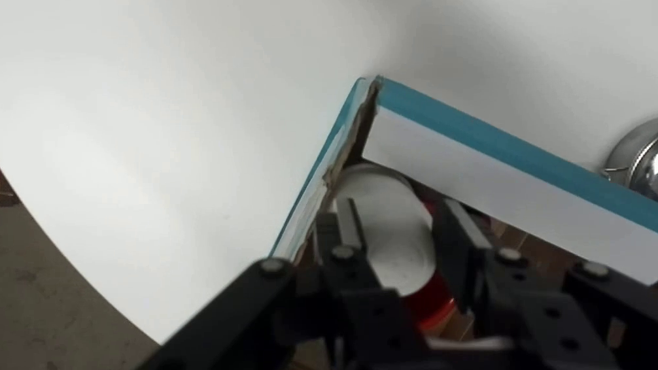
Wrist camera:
Query: Say the depth of the white bottle at 390,236. I need it in inches.
Result: about 6.6 inches
Query: Could you estimate how far pixel 238,137 is from the camera (inches)?
Result: about 14.1 inches
Query: Who's farther from the camera here, pixel 10,258 or pixel 142,304?
Result: pixel 10,258
